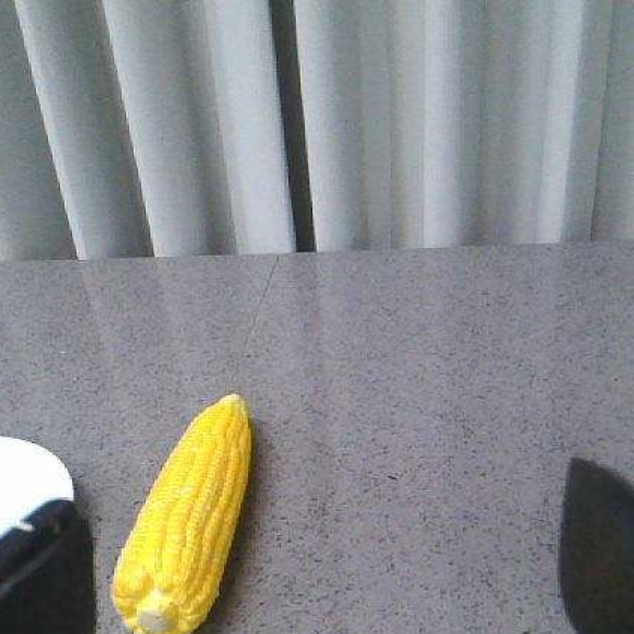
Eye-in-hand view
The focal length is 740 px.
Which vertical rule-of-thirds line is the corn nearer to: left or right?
Left
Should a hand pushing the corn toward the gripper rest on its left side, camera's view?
Yes
